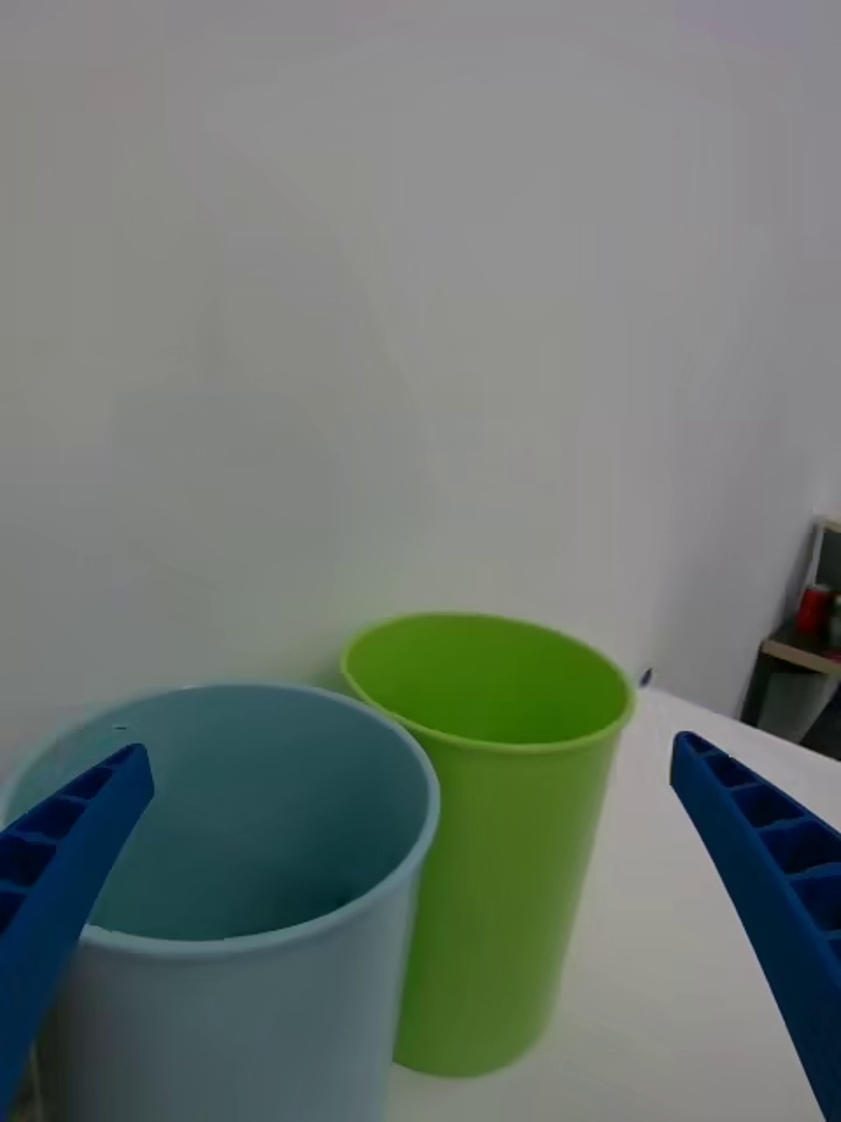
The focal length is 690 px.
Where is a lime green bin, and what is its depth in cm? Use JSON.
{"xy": [498, 826], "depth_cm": 33.2}
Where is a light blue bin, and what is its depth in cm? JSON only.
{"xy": [230, 894], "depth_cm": 35.8}
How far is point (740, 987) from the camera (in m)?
0.466
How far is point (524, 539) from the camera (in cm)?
57.8
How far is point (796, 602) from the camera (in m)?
1.566
